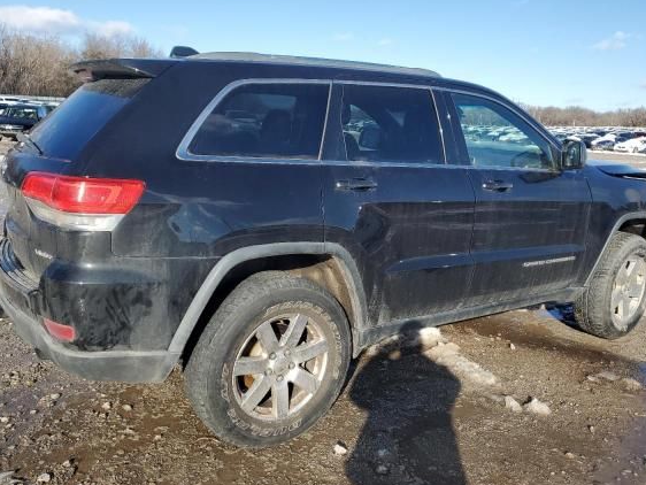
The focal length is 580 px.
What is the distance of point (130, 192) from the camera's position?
8.10ft

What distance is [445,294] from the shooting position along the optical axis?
140 inches

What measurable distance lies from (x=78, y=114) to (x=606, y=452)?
321 cm

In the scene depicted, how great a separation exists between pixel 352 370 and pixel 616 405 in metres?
1.66

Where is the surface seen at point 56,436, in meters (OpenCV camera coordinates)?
(-1.35, 0.98, 2.99)

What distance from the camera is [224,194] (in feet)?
8.70

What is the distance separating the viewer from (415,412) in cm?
340

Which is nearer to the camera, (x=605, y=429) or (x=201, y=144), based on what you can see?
(x=201, y=144)

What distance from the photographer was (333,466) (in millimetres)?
2863

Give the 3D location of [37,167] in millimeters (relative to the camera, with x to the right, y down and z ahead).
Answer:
(-1317, -348, 2700)

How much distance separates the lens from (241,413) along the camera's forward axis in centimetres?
284

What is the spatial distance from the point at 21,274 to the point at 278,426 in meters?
1.47

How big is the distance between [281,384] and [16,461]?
50.1 inches

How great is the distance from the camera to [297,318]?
117 inches

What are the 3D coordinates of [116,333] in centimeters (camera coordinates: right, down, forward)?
(-89, 39, 253)

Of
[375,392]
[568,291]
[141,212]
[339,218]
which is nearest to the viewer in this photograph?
[141,212]

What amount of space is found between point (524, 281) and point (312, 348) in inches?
69.8

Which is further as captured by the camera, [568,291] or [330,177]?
[568,291]

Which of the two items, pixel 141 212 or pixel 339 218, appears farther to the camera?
pixel 339 218

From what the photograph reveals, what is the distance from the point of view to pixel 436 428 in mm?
3243

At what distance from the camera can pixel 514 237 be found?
12.6ft

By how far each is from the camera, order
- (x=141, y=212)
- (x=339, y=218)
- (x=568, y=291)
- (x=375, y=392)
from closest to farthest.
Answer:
(x=141, y=212) → (x=339, y=218) → (x=375, y=392) → (x=568, y=291)

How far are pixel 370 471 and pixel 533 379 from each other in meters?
1.64
